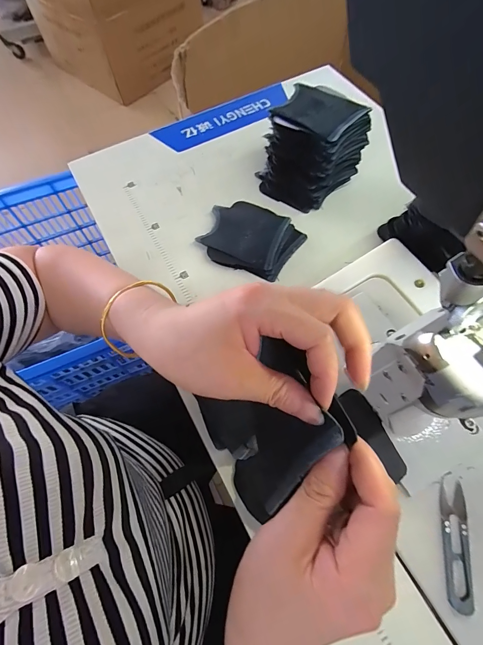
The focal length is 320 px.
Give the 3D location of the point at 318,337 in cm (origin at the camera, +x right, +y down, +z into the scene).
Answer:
(4.1, 0.8, 16.8)

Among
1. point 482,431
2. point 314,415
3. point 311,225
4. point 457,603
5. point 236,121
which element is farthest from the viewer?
point 236,121

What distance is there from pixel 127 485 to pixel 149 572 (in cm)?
5.7

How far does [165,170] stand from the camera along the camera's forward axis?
51.7 cm

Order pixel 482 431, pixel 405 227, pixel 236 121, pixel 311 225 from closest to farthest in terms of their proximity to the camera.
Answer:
pixel 482 431 < pixel 405 227 < pixel 311 225 < pixel 236 121

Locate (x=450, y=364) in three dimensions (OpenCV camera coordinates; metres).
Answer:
(0.123, 0.025, 0.187)

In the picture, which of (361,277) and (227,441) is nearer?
(227,441)

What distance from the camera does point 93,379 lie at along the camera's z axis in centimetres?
68.2

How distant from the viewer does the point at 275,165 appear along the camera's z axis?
0.461 metres

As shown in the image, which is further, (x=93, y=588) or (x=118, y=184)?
(x=118, y=184)

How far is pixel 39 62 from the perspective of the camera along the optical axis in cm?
201.1

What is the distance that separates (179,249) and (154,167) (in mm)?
165

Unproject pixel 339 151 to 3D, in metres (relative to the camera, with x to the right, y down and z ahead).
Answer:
(0.131, -0.227, 0.421)

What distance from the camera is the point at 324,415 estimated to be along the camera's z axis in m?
0.178

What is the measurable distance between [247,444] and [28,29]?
2759 millimetres

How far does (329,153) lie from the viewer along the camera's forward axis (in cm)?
40.7

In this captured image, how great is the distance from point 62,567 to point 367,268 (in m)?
0.410

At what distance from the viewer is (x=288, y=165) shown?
446 mm

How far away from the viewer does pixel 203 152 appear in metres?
0.534

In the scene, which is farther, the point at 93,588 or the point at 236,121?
the point at 236,121

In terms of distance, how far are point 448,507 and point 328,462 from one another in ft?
0.730

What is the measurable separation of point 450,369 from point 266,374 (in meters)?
0.110

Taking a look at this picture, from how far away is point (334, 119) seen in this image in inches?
16.37
